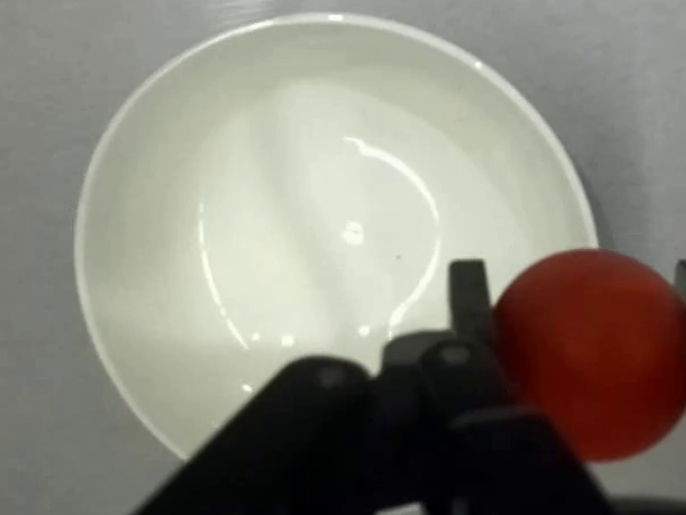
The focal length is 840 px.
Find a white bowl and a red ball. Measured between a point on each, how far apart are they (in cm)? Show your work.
White bowl: at (324, 159), depth ~ 33.2 cm
Red ball: at (594, 324), depth ~ 14.9 cm
Difference in the image plane ~ 8.0 cm
Depth difference = 33.2 - 14.9 = 18.3 cm
Total distance = sqrt(difference in the image plane**2 + depth difference**2) = sqrt(8.0**2 + 18.3**2) = 20.0 cm
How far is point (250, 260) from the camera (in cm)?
34.0
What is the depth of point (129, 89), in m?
0.348
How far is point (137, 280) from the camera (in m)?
0.309
